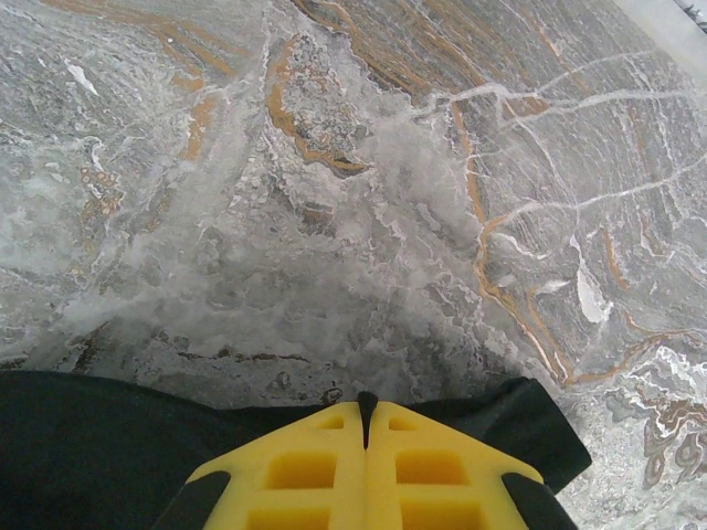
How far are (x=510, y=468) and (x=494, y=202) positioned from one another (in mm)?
129

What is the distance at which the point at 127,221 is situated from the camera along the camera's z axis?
15.2cm

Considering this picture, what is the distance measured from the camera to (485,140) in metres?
0.170

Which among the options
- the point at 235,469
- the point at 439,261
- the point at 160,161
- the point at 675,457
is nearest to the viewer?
the point at 235,469

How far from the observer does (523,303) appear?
184 millimetres

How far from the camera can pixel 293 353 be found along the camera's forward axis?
169 millimetres

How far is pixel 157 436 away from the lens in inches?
6.12

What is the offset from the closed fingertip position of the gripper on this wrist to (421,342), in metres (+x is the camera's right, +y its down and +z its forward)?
(0.024, -0.003, 0.085)

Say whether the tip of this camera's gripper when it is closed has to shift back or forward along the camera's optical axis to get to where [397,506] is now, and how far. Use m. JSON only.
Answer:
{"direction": "back", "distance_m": 0.037}

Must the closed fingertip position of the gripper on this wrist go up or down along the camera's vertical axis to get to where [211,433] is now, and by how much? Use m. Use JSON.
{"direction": "down", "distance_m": 0.027}

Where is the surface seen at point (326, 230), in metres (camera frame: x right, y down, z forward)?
(-0.012, -0.013, 0.164)

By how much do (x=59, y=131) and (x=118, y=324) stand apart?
69 mm

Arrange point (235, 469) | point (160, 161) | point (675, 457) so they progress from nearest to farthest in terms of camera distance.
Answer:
point (235, 469) → point (160, 161) → point (675, 457)

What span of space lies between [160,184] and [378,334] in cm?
9.8

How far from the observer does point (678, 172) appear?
188mm

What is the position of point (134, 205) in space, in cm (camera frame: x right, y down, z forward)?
(-7.9, -2.1, 15.1)

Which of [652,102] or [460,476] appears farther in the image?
[652,102]

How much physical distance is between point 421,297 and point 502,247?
0.039 metres

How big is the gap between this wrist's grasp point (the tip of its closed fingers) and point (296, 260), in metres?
0.084

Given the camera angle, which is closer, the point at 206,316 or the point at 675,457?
the point at 206,316

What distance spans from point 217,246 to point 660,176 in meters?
0.188

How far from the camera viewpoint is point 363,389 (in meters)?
0.177

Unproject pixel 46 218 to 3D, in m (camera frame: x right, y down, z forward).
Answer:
(-0.107, -0.016, 0.147)

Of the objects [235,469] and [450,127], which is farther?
[450,127]

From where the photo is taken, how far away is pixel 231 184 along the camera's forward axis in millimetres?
156

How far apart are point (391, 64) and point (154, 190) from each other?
3.83 inches

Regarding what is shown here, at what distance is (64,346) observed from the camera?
154 millimetres
